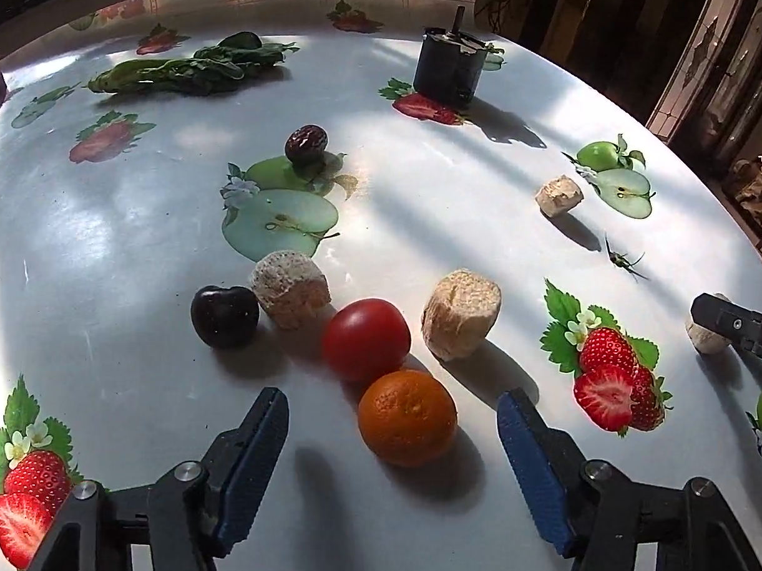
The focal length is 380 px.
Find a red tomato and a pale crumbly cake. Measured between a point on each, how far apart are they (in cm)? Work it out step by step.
Red tomato: at (367, 340), depth: about 13.1 cm
Pale crumbly cake: at (290, 288), depth: about 13.7 cm
Gap across the image: about 3.4 cm
Depth gap = 13.7 - 13.1 = 0.6 cm
Total distance = sqrt(gap across the image^2 + depth gap^2) = sqrt(3.4^2 + 0.6^2) = 3.5 cm
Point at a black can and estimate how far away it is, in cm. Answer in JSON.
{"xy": [450, 65], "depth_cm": 28.3}
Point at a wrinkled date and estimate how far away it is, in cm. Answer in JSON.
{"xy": [306, 144], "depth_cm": 21.0}
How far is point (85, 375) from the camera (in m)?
0.120
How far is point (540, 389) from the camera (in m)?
0.155
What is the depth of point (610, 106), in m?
0.310
